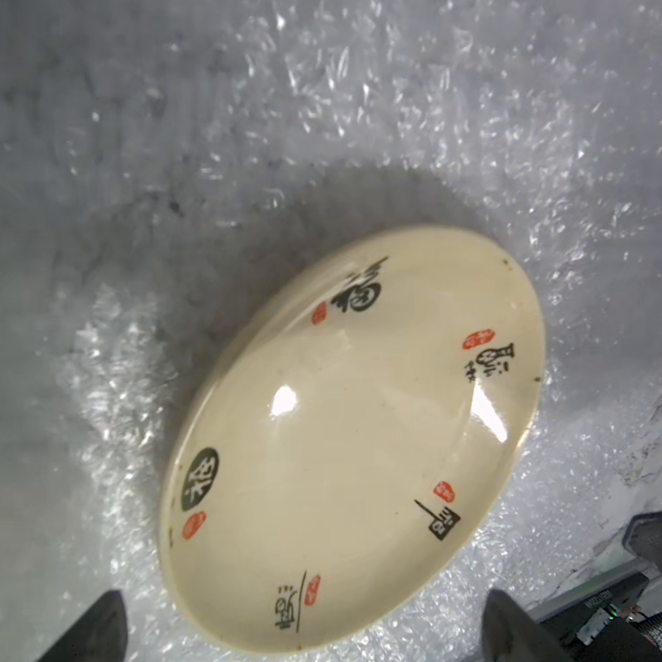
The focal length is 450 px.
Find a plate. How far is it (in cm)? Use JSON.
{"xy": [347, 450], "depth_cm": 15.6}
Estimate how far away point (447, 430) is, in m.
0.176
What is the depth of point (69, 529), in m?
0.124
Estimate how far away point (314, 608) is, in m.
0.167
